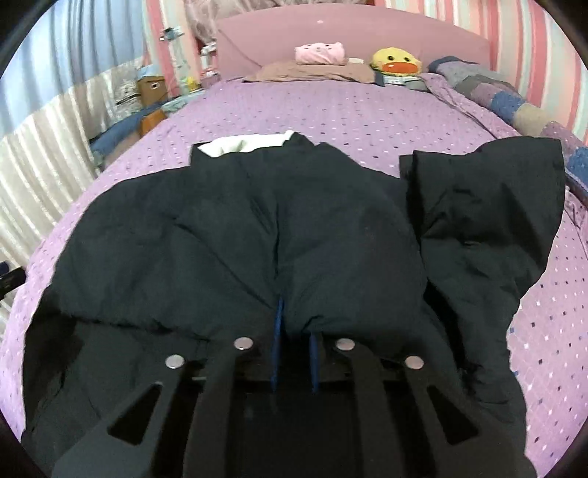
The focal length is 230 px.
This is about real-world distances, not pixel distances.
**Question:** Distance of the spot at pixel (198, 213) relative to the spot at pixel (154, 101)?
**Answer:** The spot at pixel (198, 213) lies at a distance from the spot at pixel (154, 101) of about 185.7 centimeters.

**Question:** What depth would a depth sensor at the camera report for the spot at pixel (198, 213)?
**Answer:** Along the camera's viewing axis, the spot at pixel (198, 213) is 16.7 centimeters out.

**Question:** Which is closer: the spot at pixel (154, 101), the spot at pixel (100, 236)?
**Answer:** Between the spot at pixel (100, 236) and the spot at pixel (154, 101), the nearer to the camera turns out to be the spot at pixel (100, 236).

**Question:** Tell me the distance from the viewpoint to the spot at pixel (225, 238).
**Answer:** The depth at the spot at pixel (225, 238) is 15.0 centimeters.

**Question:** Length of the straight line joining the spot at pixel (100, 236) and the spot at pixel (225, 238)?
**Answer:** The direct distance between the spot at pixel (100, 236) and the spot at pixel (225, 238) works out to 17.3 centimeters.

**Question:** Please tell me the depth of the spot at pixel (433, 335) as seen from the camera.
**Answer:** The spot at pixel (433, 335) is at a depth of 11.9 centimeters.

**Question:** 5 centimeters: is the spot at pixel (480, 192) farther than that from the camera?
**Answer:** yes

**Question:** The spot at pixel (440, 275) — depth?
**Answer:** Measured from the camera, the spot at pixel (440, 275) is 14.0 centimeters away.

